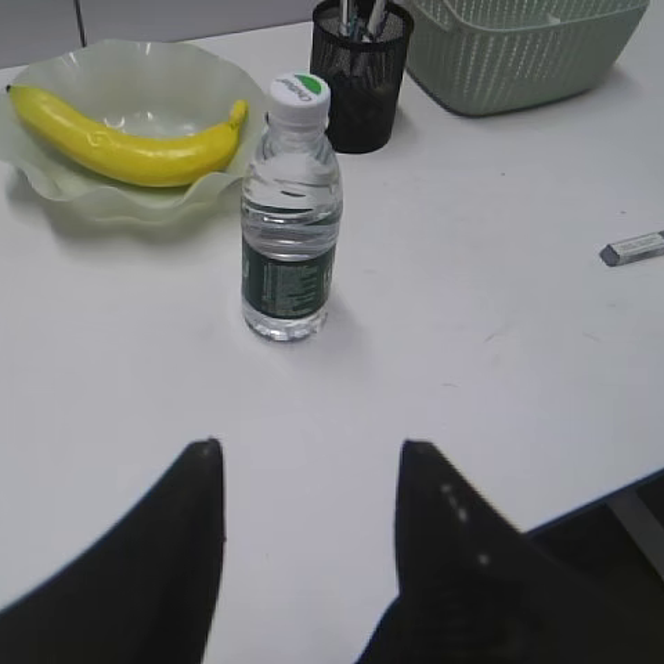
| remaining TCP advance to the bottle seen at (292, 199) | 26.2 centimeters. |
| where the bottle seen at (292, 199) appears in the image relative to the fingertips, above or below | Above. |
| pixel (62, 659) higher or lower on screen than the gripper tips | Lower. |
